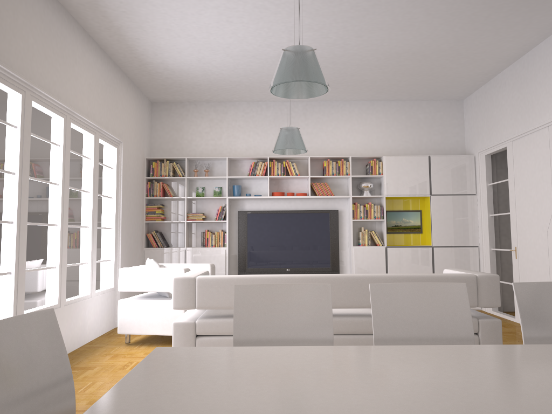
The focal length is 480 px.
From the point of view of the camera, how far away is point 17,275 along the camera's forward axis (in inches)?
155

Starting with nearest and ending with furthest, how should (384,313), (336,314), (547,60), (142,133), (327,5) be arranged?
(384,313), (336,314), (327,5), (547,60), (142,133)

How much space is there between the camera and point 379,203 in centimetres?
799

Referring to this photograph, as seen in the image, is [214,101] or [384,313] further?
[214,101]

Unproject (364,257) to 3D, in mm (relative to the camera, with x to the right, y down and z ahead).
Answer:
(1404, 962, 7613)

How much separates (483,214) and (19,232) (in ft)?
21.0

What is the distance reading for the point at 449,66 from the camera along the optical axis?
6602mm

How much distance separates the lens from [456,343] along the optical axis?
2248 millimetres

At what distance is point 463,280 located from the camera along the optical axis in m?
3.81

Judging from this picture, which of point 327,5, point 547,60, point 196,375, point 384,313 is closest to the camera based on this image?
point 196,375

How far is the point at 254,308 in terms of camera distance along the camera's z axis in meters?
2.31

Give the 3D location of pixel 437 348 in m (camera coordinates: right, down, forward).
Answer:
(0.62, 0.59, 1.85)

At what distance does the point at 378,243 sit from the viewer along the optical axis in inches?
304

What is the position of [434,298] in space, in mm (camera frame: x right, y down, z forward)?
(776, 495, 2335)

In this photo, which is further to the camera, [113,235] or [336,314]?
[113,235]

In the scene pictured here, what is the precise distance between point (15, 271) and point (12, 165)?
87cm

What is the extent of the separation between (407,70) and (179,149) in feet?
12.8

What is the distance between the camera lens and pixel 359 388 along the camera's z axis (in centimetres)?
136

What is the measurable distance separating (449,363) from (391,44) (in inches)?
194

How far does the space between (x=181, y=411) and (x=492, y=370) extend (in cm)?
100

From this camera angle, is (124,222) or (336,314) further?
(124,222)

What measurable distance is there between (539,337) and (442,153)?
627cm

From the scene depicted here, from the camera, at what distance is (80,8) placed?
4.88 metres
